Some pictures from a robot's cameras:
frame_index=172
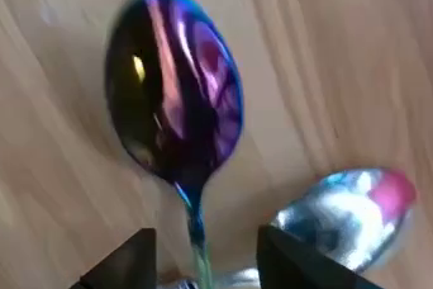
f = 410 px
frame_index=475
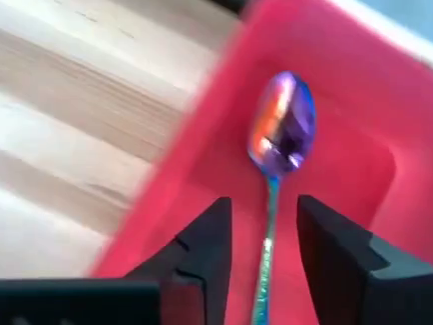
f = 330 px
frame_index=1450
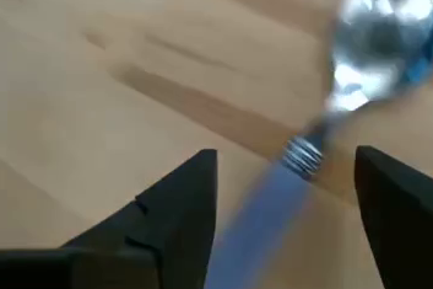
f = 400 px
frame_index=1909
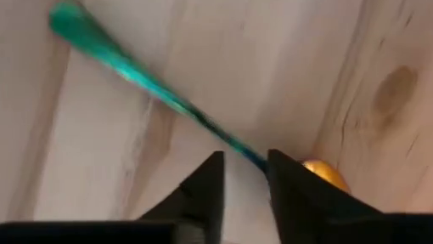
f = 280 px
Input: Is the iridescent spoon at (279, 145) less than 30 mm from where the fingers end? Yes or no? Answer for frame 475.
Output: no
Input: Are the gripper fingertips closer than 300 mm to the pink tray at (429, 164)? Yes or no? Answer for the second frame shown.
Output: yes
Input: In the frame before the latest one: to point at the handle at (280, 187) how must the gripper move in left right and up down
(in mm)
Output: 1 to the left, then 12 down
